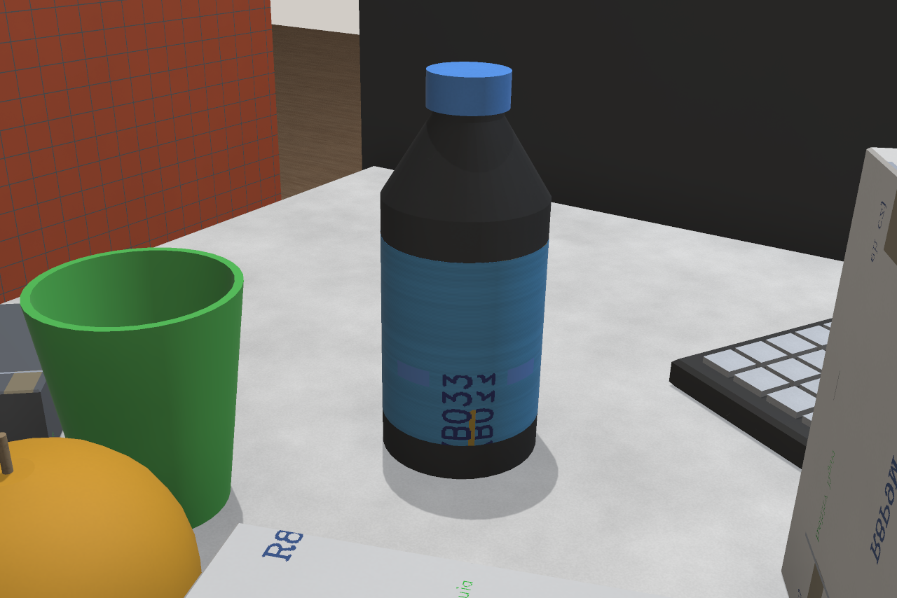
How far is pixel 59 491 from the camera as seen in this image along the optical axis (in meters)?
0.221

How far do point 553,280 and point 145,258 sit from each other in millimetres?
263

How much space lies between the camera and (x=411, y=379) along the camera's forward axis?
0.349m

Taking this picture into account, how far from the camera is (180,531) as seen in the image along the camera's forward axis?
0.788 feet

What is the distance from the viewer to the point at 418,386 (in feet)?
1.140

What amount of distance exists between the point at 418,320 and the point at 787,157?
1.102 feet

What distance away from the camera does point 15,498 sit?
0.713 feet

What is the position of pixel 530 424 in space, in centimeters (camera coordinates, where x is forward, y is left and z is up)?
(36.7, -3.2, -4.9)

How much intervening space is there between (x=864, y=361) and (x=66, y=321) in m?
0.254

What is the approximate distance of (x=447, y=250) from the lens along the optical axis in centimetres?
32.2

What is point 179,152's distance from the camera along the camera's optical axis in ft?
2.409

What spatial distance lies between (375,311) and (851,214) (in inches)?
11.59

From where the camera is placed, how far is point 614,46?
2.004 feet

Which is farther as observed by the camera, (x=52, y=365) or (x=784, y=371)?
(x=784, y=371)

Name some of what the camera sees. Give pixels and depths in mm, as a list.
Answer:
- cup [149,368]: 289 mm

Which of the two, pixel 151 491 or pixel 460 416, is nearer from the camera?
pixel 151 491

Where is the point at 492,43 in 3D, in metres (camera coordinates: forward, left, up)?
(0.658, -0.031, 0.178)

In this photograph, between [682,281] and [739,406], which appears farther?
[682,281]
